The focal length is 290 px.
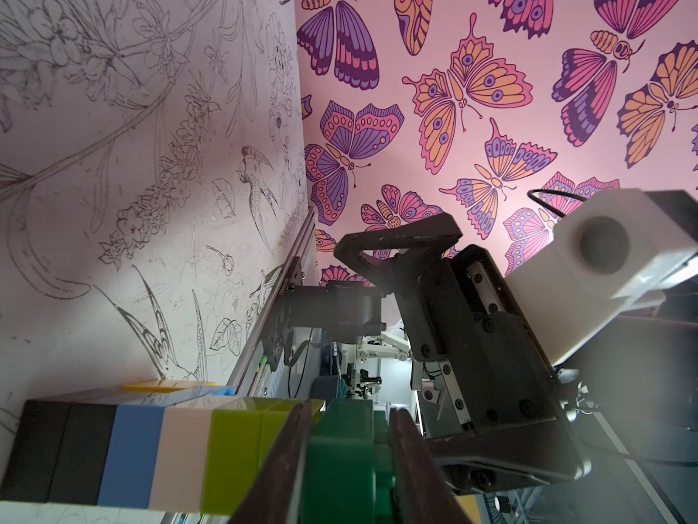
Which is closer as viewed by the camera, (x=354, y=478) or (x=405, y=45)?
(x=354, y=478)

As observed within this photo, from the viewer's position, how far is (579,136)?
59.8 cm

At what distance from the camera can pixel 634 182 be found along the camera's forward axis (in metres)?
0.637

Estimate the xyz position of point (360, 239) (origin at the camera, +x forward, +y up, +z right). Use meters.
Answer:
(0.161, 0.011, 0.006)

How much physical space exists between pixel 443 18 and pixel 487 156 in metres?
0.259

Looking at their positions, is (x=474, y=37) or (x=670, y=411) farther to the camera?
(x=474, y=37)

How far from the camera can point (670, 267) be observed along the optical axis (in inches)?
4.04

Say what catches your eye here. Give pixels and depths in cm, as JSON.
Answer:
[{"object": "dark green brick", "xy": [344, 458], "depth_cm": 7.7}]

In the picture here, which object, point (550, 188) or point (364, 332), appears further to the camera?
point (550, 188)

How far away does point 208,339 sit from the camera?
255mm

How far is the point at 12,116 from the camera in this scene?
109mm

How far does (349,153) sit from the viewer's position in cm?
64.0

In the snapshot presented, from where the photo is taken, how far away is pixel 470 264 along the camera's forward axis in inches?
7.61

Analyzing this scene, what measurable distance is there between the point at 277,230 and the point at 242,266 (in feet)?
0.406

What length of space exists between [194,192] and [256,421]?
176 millimetres

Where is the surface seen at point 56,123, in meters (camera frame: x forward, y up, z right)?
(0.125, 0.055, -0.124)

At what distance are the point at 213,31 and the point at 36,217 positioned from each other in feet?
0.677

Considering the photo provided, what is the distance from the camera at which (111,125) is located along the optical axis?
0.152m
